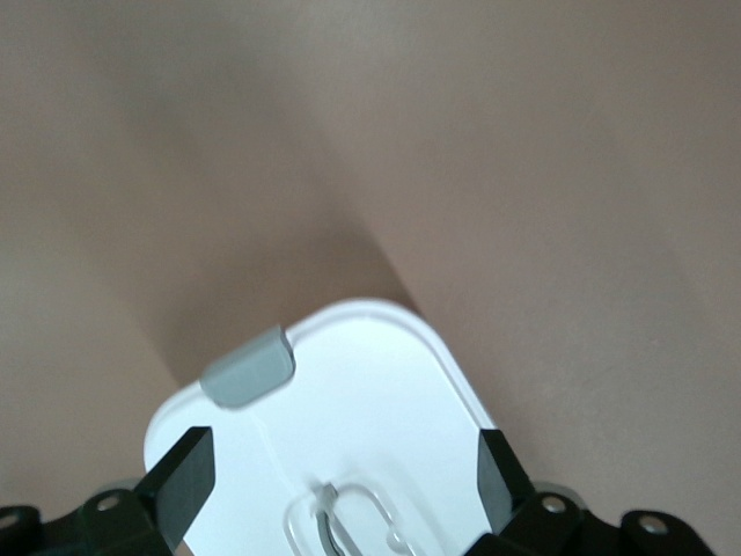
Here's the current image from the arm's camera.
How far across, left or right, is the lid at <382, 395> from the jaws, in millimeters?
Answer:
Maybe 16 millimeters to the right.
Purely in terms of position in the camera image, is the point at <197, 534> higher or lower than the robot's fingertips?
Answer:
In the camera image, the point at <197, 534> appears lower than the robot's fingertips.
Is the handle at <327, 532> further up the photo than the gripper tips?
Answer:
No.
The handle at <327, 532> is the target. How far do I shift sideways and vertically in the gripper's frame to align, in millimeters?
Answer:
Shift 22 millimeters to the left and 118 millimeters down.
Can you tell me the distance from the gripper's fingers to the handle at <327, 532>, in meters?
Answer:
0.175 meters.
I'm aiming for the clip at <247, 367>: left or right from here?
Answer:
It's left for the clip at <247, 367>.
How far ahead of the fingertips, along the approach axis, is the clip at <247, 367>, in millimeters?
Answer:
Something like 121 millimeters.
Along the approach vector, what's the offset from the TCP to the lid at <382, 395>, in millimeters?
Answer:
Something like 122 millimeters.
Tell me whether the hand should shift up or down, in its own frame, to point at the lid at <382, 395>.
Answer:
For pointing at the lid at <382, 395>, the required vertical shift in the gripper frame is down.
